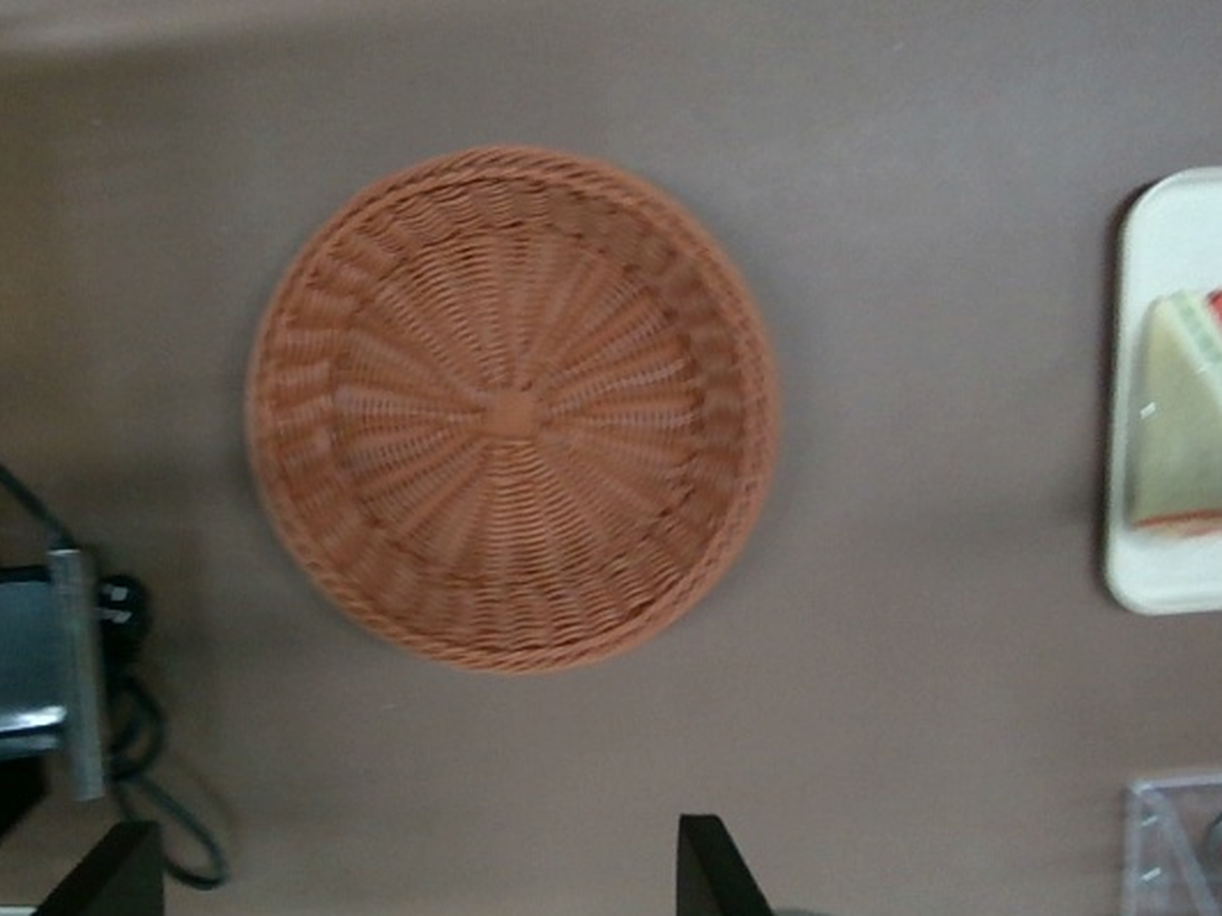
[request] Tell me how wide the basket at x=509, y=406 is. Measure in centimetres. Just the number.
[reply] 29.0
[request] How far off is the sandwich at x=1197, y=420 from whoever took this picture? Measure in centimetres. Just the number.
[reply] 53.5
[request] Say the depth of the tray at x=1170, y=585. Measure in centimetres. Just the number.
[reply] 56.1
[request] how far between the tray at x=1170, y=585 and the sandwich at x=1197, y=420
Measure in centimetres. Just the number.
[reply] 10.6
[request] Camera distance of the basket at x=509, y=406? Measure in centimetres. Just the number.
[reply] 53.3
